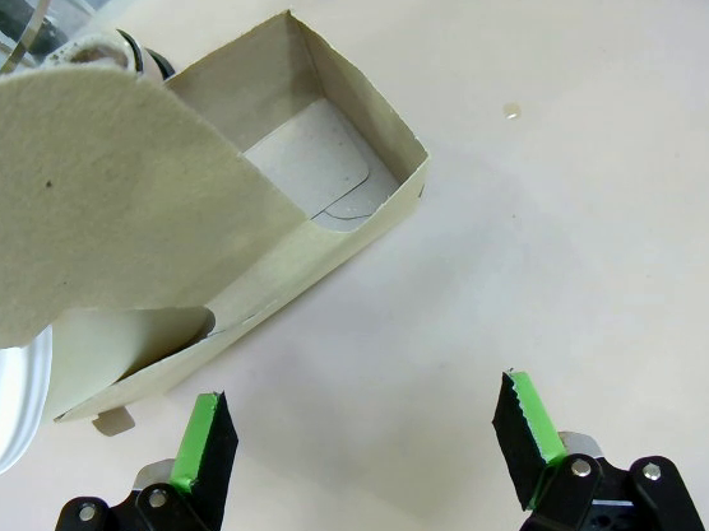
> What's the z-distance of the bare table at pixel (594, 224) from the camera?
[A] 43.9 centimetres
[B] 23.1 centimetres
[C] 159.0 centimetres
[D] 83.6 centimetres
[B] 23.1 centimetres
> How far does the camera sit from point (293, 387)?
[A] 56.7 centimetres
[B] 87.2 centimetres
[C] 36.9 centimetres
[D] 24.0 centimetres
[D] 24.0 centimetres
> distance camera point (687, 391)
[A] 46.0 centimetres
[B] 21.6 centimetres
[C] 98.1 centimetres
[B] 21.6 centimetres
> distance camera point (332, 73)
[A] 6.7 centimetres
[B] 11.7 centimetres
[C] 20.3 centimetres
[C] 20.3 centimetres
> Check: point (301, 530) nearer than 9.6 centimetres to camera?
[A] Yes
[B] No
[B] No
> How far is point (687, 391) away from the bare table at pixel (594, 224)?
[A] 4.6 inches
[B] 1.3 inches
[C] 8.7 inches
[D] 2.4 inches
[A] 4.6 inches
